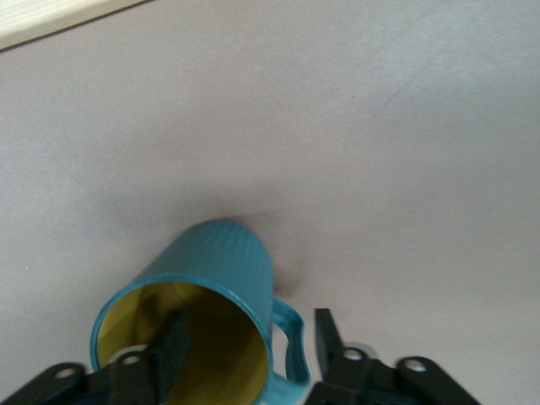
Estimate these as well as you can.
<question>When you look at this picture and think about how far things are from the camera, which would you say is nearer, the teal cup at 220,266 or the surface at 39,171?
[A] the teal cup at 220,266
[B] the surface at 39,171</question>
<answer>[A]</answer>
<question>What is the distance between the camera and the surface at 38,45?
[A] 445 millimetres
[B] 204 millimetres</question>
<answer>[B]</answer>
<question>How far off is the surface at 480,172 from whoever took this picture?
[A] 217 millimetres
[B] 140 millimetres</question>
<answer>[A]</answer>
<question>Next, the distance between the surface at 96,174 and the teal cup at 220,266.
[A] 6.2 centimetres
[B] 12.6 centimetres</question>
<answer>[B]</answer>
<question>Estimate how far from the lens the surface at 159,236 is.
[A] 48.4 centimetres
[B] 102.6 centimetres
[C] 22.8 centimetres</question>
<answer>[C]</answer>
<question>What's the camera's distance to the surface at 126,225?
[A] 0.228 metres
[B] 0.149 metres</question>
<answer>[A]</answer>
